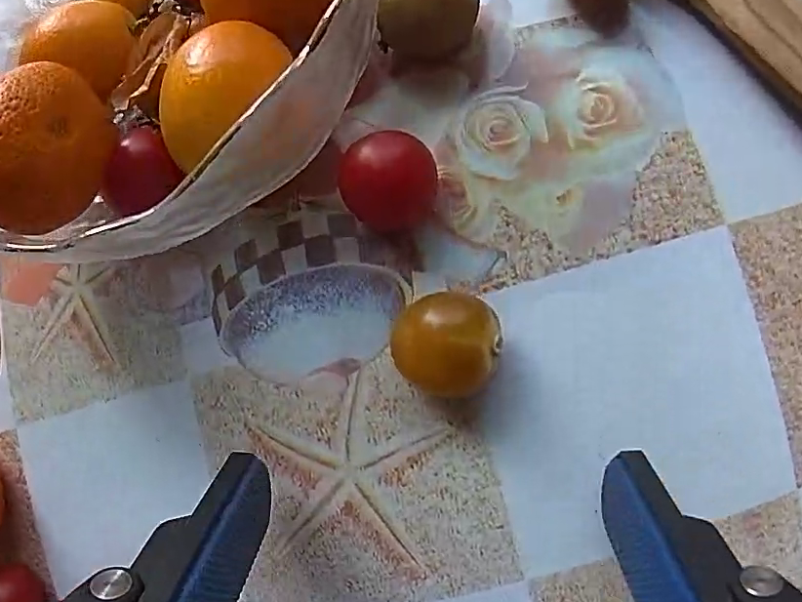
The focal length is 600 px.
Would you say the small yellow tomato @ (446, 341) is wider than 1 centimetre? yes
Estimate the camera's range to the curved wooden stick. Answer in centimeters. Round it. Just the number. 12
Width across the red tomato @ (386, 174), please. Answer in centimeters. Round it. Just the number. 2
